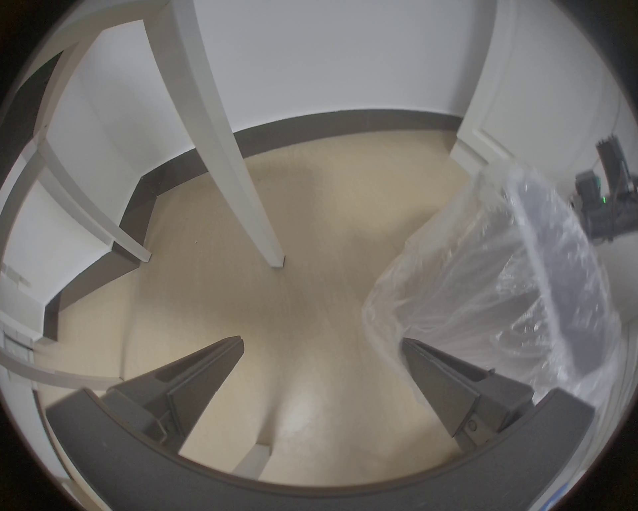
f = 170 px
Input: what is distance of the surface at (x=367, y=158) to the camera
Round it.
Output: 19 in from the camera.
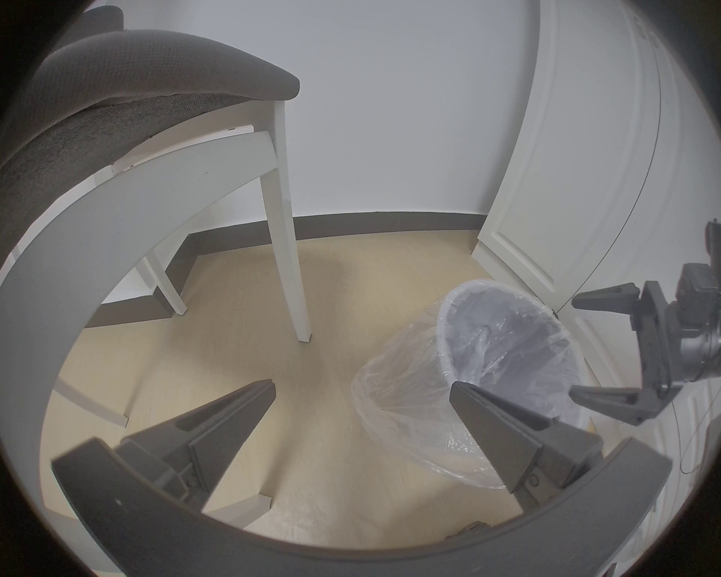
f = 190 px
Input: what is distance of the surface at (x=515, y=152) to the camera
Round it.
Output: 17 in from the camera.
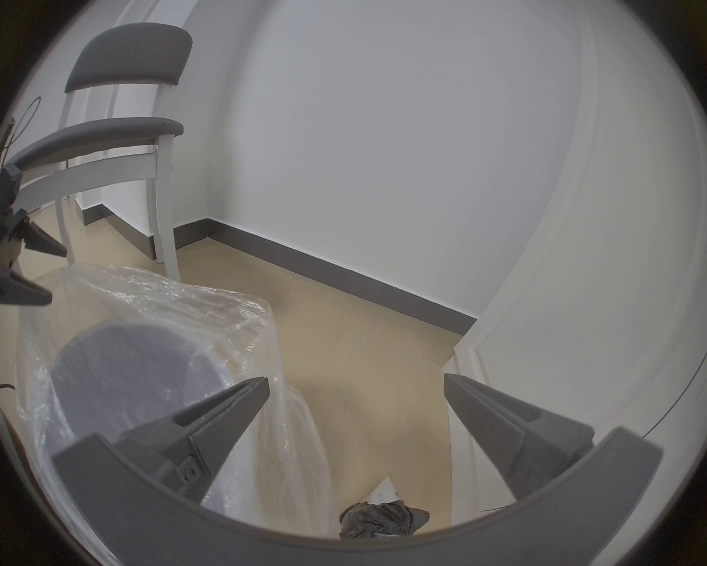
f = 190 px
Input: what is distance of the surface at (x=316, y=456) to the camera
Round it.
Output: 10 in from the camera.
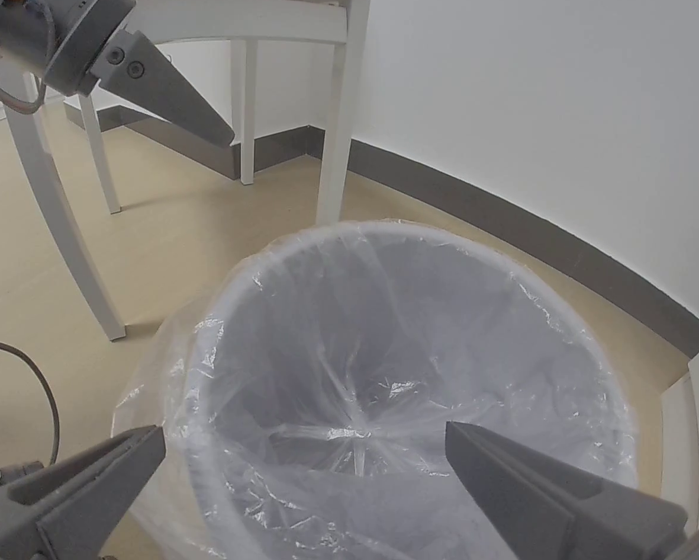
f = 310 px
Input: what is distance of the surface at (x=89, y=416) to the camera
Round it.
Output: 10 in from the camera.
